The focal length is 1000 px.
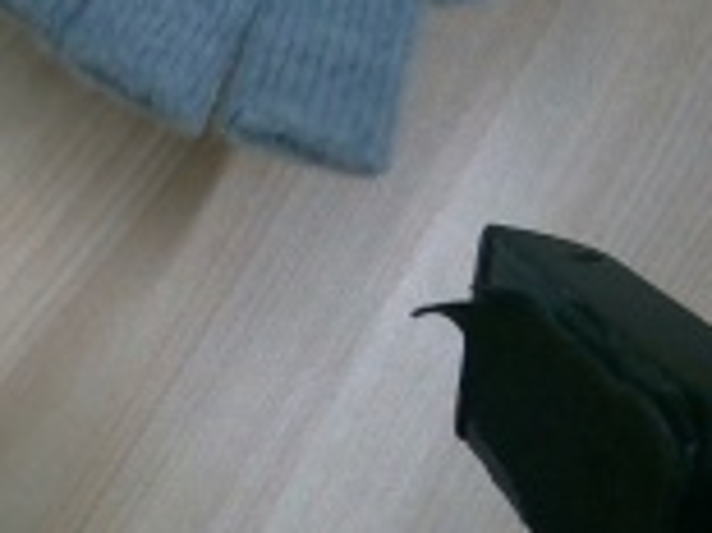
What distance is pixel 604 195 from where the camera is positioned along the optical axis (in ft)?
0.71

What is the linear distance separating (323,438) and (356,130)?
0.06 meters

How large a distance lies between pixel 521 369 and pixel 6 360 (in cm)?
10.3

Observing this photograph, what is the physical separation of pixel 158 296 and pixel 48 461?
3.6 cm

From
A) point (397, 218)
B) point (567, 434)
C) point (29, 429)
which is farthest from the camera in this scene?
point (397, 218)

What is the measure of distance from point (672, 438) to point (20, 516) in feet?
0.40

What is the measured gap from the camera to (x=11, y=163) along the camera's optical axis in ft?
0.57

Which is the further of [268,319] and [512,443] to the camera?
[268,319]

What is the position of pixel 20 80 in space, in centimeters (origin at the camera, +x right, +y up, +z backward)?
(-6.1, 3.5, -17.8)

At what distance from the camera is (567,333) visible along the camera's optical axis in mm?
93

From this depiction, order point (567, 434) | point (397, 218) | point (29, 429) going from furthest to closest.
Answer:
point (397, 218) → point (29, 429) → point (567, 434)

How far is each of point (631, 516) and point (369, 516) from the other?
0.11 m

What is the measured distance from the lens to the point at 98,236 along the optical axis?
0.586ft

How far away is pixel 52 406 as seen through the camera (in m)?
0.17

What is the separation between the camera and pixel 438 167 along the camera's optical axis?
0.20 meters

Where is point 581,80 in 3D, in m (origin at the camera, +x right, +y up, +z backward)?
(0.044, 0.037, -0.220)

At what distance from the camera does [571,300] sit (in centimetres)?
9.5

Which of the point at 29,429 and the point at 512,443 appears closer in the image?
the point at 512,443

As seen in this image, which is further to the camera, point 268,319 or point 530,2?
point 530,2

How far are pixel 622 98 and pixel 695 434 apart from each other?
0.507 ft

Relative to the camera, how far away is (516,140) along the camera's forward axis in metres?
0.21

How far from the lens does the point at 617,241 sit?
21.7 centimetres

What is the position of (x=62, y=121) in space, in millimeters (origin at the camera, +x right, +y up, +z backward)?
(-54, 27, -179)
